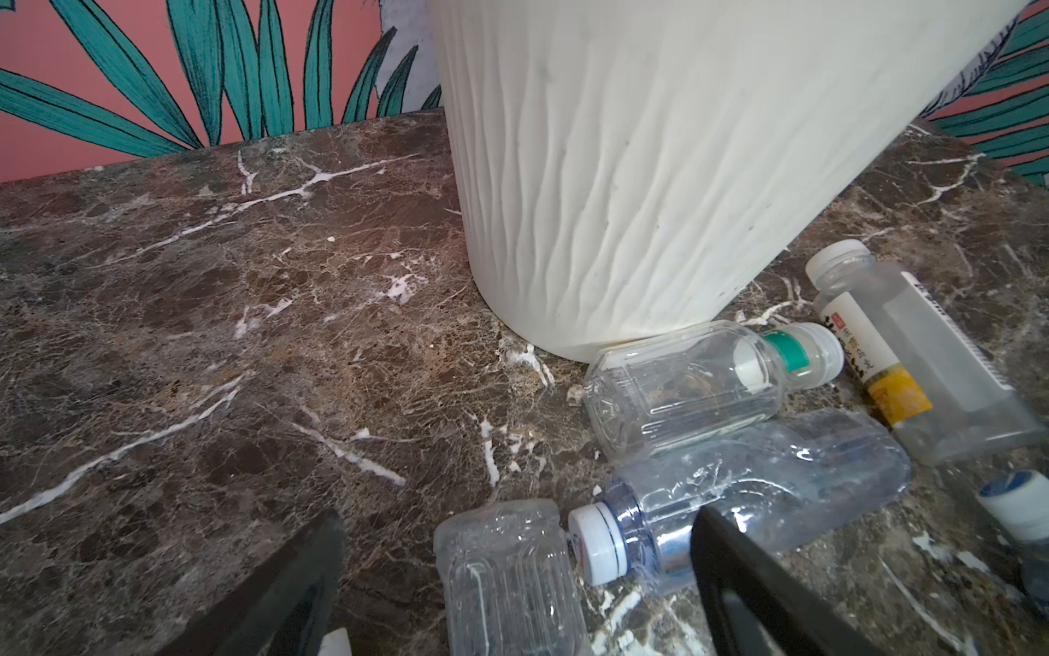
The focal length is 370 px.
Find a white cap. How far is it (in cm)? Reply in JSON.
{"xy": [599, 545], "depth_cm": 17.2}
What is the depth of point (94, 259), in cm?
30.1
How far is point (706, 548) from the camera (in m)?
0.088
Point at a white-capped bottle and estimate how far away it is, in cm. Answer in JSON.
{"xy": [683, 386], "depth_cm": 20.3}
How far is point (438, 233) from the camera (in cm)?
33.6
